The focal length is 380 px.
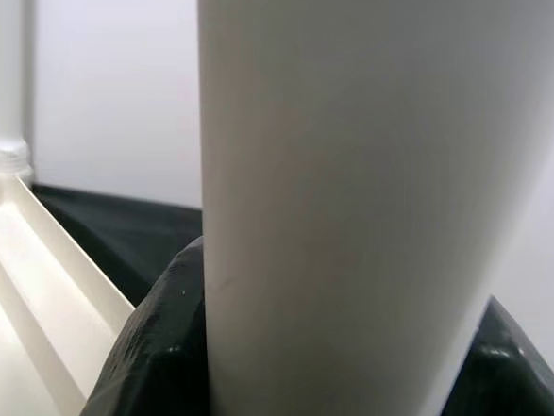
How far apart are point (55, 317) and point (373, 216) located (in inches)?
11.56

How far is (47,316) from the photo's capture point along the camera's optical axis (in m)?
0.274

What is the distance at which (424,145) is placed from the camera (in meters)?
0.050

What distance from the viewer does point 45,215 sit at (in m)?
0.374

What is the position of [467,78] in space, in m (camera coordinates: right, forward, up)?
(0.024, 0.048, 0.016)

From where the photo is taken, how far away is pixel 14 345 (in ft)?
0.793

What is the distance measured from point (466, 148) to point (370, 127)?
0.014m

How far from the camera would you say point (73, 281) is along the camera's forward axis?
0.322m

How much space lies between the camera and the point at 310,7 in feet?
0.145

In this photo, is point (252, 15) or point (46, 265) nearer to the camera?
point (252, 15)

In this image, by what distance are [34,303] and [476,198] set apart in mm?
317

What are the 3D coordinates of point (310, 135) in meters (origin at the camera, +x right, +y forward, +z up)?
(0.004, 0.050, 0.009)

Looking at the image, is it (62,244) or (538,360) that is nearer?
(538,360)

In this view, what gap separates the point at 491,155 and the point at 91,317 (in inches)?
12.04

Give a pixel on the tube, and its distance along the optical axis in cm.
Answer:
(344, 169), 5.1 cm

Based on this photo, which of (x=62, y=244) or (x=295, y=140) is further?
(x=62, y=244)

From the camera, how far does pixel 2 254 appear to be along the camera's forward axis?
31.9 cm

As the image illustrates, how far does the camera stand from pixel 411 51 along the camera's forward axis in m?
0.046
